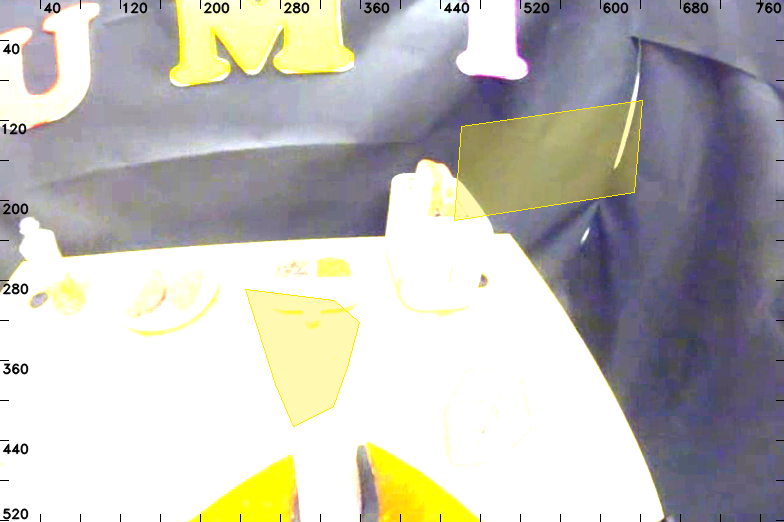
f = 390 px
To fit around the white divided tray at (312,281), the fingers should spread 16.7 cm.
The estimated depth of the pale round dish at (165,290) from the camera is 66.5 cm.
